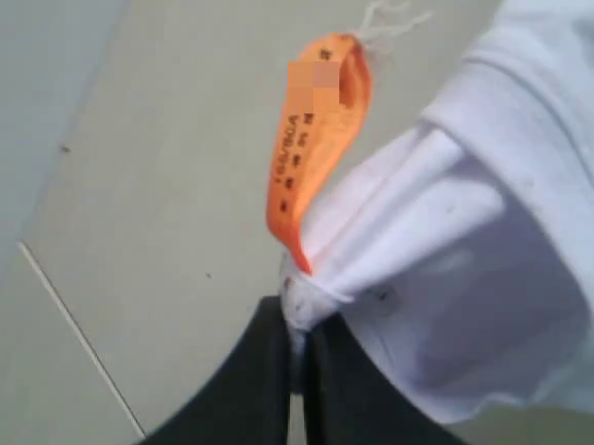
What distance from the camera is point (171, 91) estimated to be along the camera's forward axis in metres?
0.42

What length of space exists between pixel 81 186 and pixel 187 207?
0.14m

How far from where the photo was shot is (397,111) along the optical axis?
1.045 feet

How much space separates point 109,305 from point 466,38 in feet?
1.23

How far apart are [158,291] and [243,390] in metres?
0.38

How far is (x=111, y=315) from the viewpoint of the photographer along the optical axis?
0.47m

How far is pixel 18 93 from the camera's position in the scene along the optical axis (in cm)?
41.4

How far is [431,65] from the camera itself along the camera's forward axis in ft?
1.00

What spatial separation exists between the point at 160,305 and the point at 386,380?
38.4 centimetres

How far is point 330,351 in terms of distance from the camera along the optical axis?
90mm

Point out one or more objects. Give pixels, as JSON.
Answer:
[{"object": "orange neck tag", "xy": [311, 138]}, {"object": "bunched neck cloth", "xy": [430, 252]}]

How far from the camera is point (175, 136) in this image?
420mm

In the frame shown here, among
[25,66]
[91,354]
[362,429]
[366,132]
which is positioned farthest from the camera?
[91,354]

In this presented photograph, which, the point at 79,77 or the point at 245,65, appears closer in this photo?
the point at 245,65

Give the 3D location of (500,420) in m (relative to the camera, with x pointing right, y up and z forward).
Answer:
(0.114, -0.111, 0.293)

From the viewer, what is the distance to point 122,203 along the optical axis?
1.505ft

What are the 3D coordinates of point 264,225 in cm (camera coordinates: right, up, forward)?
(-2.4, -0.2, 37.9)

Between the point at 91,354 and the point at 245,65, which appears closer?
the point at 245,65
